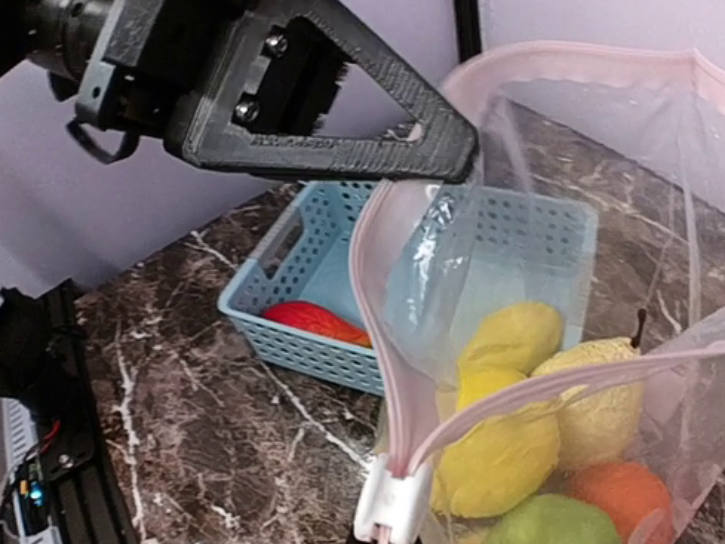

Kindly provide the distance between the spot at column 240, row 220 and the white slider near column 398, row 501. around 60.5 centimetres
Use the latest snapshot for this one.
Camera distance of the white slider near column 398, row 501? around 8.3 centimetres
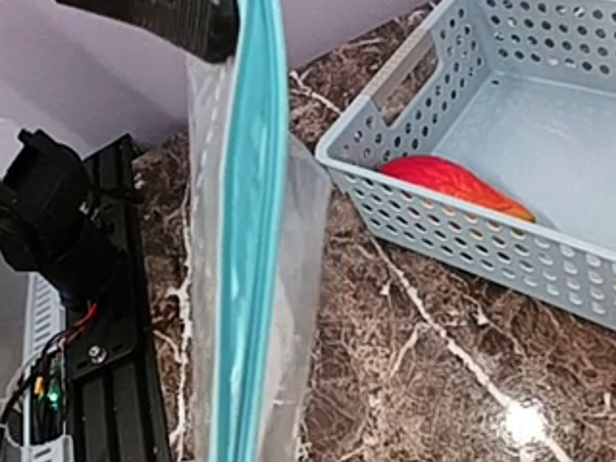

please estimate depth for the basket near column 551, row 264 around 33.7 centimetres
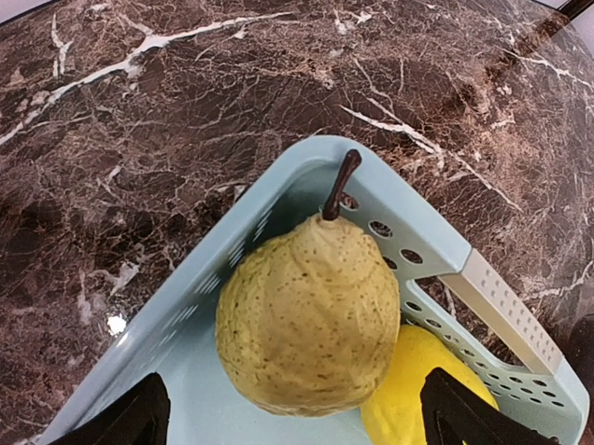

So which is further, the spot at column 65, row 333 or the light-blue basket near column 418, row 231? the spot at column 65, row 333
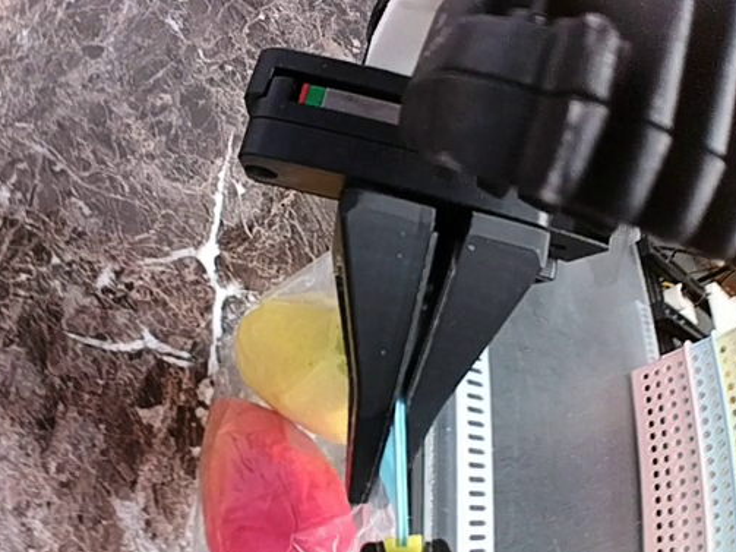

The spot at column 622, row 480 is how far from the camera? around 45.6 centimetres
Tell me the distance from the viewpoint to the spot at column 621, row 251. around 66.8 centimetres
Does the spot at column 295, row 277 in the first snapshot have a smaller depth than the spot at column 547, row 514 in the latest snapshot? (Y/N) N
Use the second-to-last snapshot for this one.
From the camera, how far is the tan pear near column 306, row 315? around 8.6 centimetres
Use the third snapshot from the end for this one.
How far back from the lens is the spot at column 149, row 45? around 64.9 centimetres
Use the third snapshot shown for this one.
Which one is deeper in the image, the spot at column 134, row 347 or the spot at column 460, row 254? the spot at column 460, row 254
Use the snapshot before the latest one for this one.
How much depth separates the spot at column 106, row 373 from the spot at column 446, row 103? around 15.6 centimetres
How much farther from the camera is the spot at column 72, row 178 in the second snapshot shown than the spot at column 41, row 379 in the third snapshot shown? 35.1 centimetres
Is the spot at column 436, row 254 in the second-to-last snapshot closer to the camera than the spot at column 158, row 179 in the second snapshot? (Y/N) Y
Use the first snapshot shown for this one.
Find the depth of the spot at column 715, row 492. around 30.3 centimetres
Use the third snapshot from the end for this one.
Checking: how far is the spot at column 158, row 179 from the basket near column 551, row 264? around 40.4 centimetres
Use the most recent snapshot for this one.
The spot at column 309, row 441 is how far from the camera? around 15.9 centimetres
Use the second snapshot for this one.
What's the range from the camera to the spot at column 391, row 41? around 62.8 centimetres
